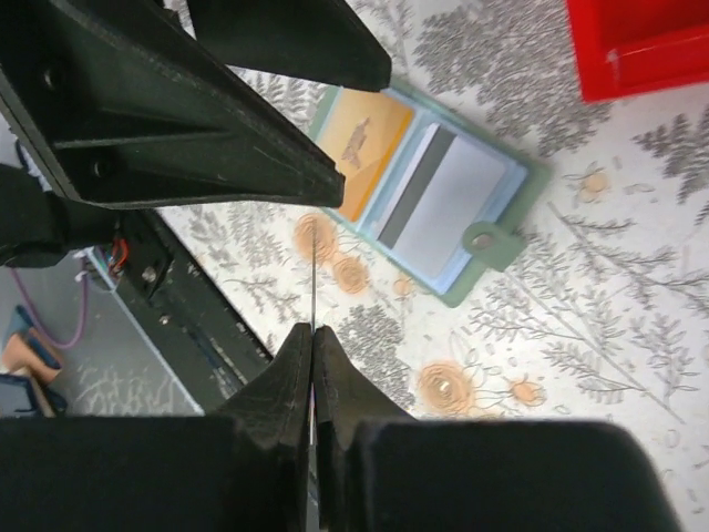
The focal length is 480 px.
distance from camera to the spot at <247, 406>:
8.0 cm
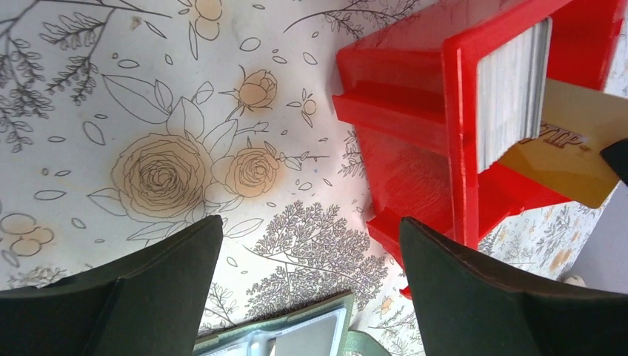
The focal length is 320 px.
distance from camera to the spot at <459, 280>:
8.9 cm
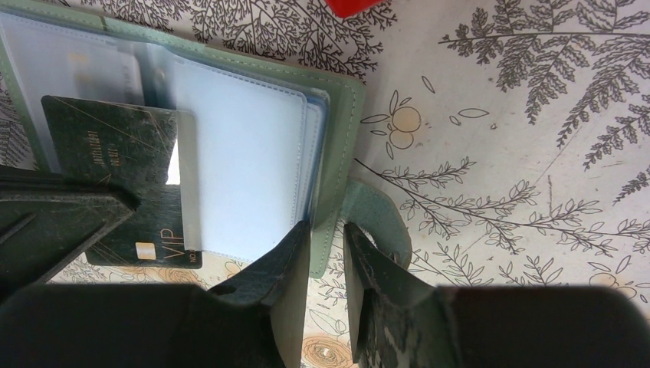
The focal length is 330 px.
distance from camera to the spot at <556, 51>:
9.6 cm
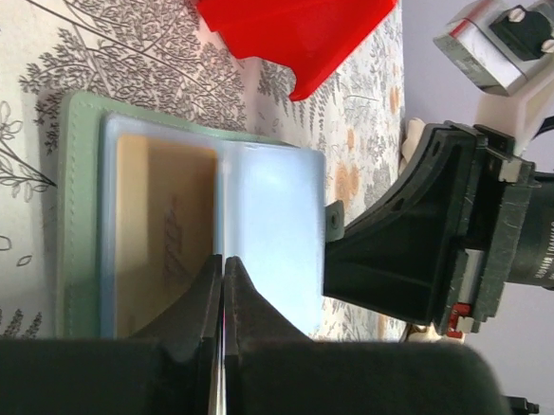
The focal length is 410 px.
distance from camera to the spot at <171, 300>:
14.7 cm
